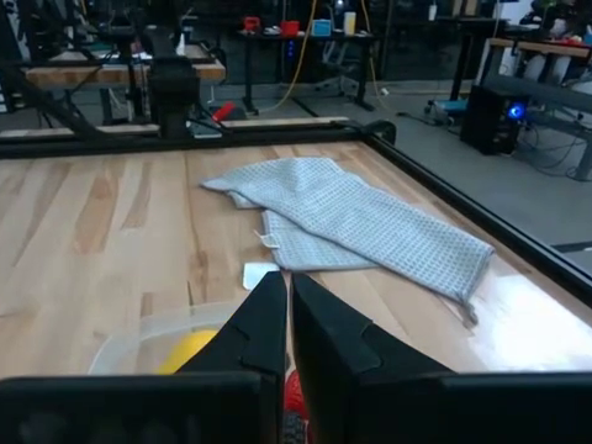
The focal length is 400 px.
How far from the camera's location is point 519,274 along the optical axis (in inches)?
17.23

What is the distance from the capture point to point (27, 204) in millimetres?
511

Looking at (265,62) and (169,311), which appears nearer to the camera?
(169,311)

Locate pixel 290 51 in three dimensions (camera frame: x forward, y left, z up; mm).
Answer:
(4576, 72, 1952)

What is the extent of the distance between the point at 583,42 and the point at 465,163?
1.165 metres

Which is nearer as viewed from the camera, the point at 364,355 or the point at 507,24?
the point at 364,355

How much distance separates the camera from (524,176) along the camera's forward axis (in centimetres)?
316.0

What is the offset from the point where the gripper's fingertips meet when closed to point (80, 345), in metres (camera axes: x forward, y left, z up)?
(0.197, 0.173, -0.082)

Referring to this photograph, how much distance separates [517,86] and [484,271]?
3748mm

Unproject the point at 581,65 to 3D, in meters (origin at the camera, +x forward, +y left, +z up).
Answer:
(3.362, -2.241, 1.232)

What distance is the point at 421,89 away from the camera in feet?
17.114

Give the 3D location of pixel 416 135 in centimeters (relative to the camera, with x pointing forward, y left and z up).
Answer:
(392.8, -113.0, 82.8)

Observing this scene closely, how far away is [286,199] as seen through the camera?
0.533m

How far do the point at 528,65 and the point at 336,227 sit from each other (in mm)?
4069

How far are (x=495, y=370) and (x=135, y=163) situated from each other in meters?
0.583

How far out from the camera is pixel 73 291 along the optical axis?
1.189 feet

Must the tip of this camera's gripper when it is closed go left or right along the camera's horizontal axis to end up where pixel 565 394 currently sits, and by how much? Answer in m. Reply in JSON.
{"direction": "right", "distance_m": 0.024}

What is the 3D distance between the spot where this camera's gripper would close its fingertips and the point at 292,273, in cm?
30.8

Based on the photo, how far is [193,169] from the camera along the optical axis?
649 mm

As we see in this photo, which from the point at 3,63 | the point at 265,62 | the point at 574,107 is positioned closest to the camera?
the point at 3,63

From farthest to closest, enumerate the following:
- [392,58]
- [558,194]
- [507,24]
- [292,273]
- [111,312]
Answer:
[392,58], [507,24], [558,194], [292,273], [111,312]

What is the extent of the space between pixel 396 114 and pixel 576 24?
1.658 meters

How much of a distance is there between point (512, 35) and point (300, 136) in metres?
3.660

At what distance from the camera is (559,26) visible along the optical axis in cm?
339.8

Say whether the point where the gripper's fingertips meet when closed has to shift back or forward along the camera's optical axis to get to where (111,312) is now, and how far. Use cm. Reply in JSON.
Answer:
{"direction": "forward", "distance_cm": 23.4}

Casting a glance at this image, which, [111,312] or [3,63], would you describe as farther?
[3,63]

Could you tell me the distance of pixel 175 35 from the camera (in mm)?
657
